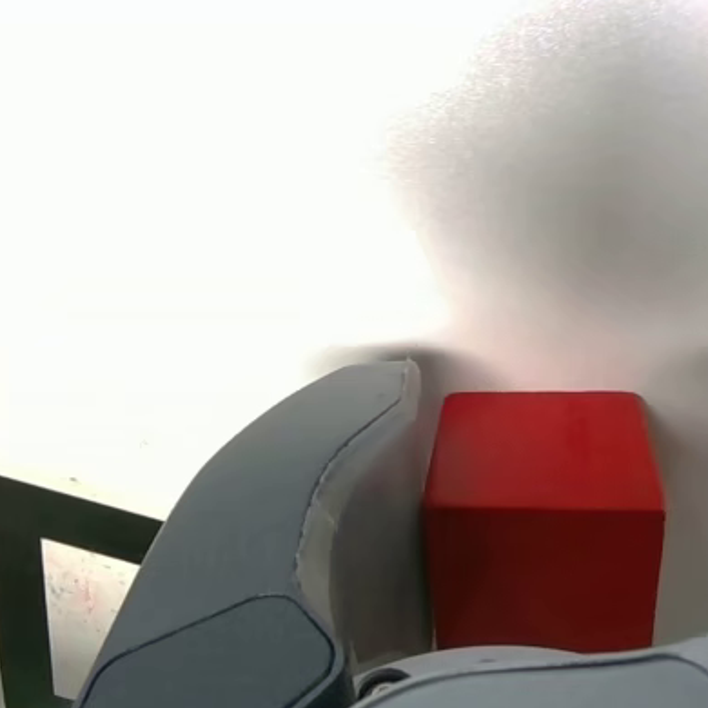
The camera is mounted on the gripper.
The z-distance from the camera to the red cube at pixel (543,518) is 11.5 cm.
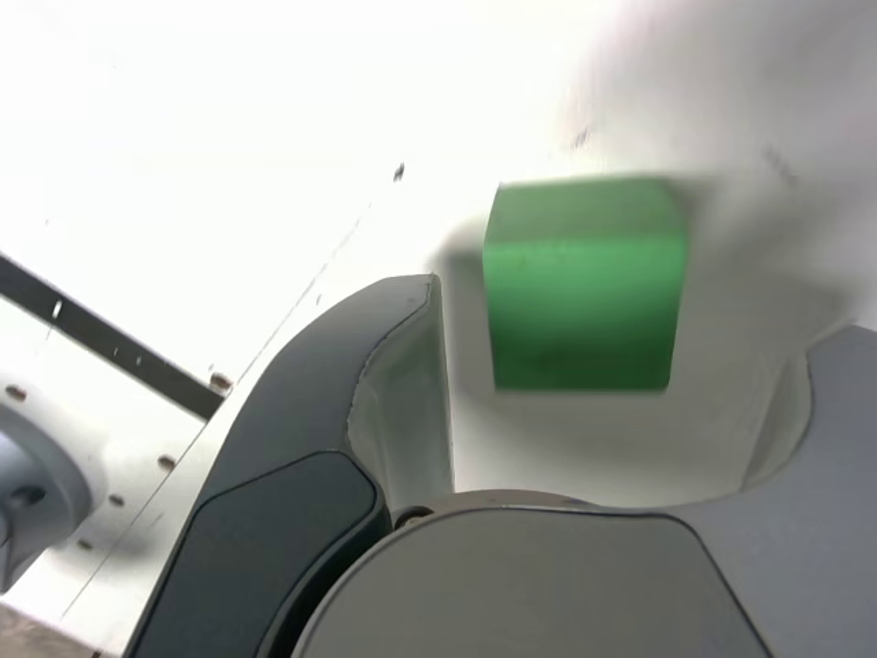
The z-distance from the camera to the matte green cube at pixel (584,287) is 11.0 cm.
